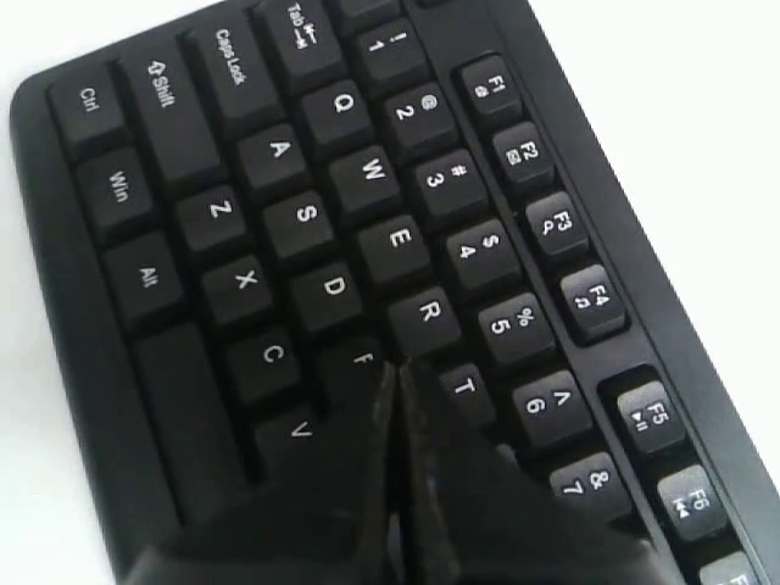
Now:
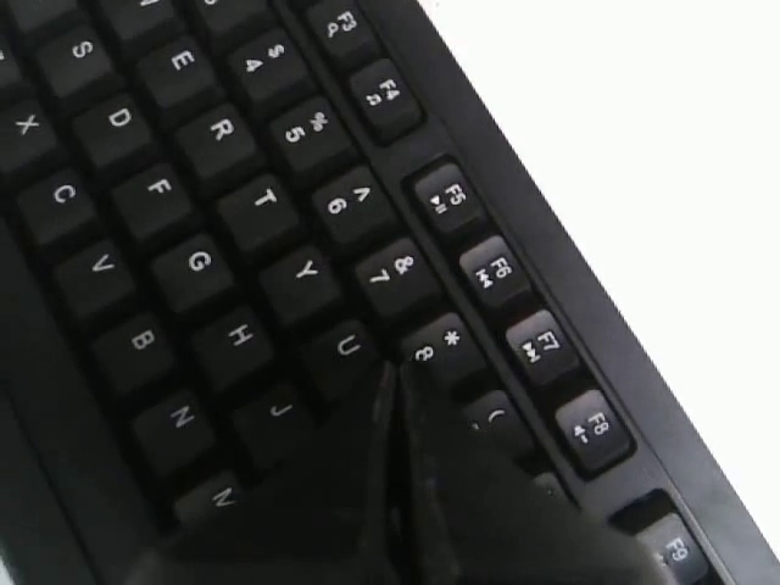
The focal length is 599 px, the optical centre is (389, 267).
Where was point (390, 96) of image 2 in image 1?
[600, 302]
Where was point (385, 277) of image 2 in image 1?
[579, 489]
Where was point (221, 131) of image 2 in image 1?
[428, 312]
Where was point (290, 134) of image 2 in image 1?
[496, 326]
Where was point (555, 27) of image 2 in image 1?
[755, 234]
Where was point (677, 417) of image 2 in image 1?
out of view
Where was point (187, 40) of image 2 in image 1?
[406, 218]
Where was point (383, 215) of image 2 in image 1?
[581, 423]
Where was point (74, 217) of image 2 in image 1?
[279, 378]
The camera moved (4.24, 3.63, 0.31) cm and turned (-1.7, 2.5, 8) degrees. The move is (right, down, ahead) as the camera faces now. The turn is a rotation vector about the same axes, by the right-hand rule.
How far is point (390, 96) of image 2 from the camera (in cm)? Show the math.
In image 1: (600, 302)
Lens distortion: small
With the camera's turn undone = (600, 302) rotated by (1.7, -2.5, -8) degrees = (573, 256)
Parallax in x = 573 - 390 = 183 px
Pixels from centre = 573 - 389 = 184 px
Depth = (focal length × move right - pixels from centre × move ahead) / parallax = (599 × 4.24 - 184 × 0.31) / 183 = (2539.76 - 57.04) / 183 = 2482.72 / 183 = 13.6 cm
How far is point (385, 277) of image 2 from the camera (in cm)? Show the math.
In image 1: (579, 489)
Lens distortion: small
With the camera's turn undone = (579, 489) rotated by (1.7, -2.5, -8) degrees = (576, 440)
Parallax in x = 576 - 385 = 191 px
Pixels from centre = 576 - 389 = 187 px
Depth = (focal length × move right - pixels from centre × move ahead) / parallax = (599 × 4.24 - 187 × 0.31) / 191 = (2539.76 - 57.97) / 191 = 2481.79 / 191 = 13.0 cm
